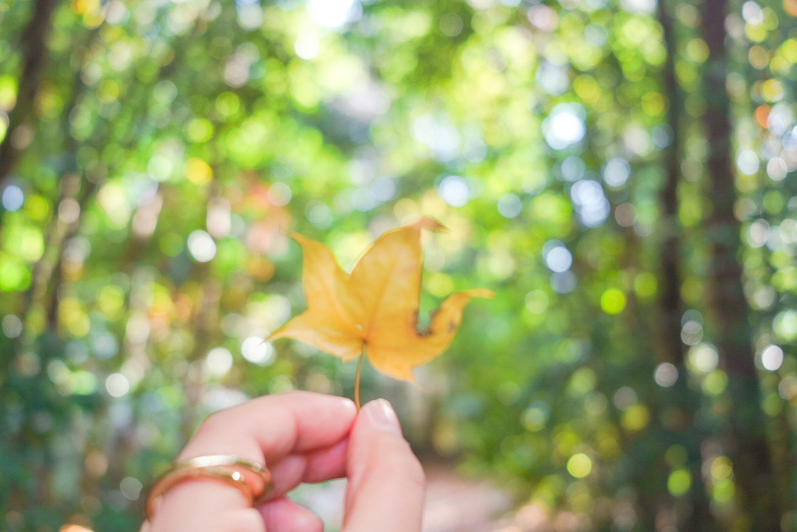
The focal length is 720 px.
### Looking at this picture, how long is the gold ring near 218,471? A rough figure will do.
approximately 2 cm

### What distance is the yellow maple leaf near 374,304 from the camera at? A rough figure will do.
approximately 15 cm

